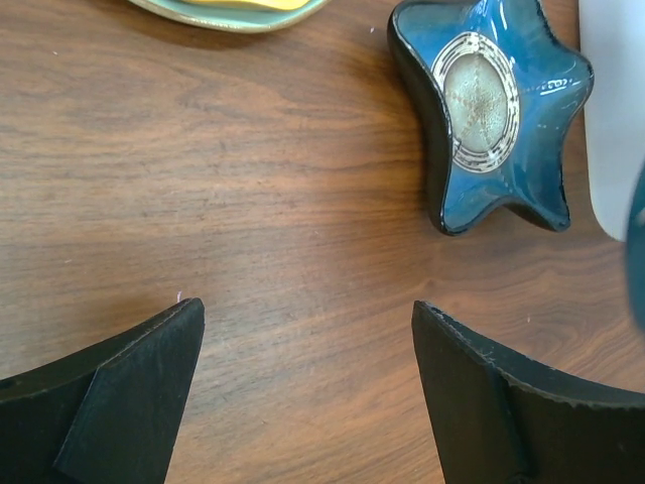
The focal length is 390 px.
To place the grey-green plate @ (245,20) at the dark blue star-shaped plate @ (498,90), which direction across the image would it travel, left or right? right
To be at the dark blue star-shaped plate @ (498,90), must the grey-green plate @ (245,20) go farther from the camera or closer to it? farther
